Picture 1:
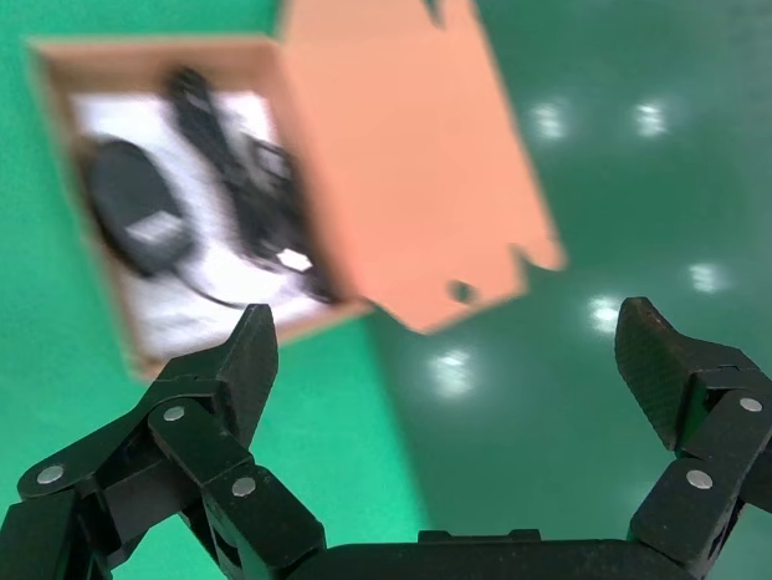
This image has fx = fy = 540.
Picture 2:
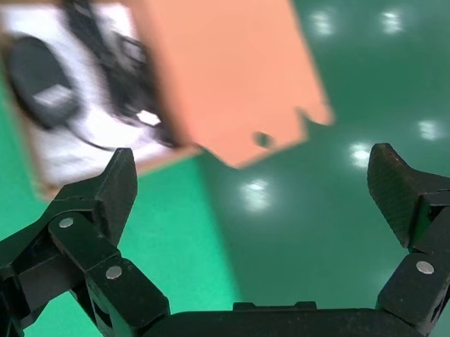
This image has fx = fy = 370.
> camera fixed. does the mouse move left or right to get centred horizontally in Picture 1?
Right
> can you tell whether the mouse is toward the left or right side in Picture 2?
Left
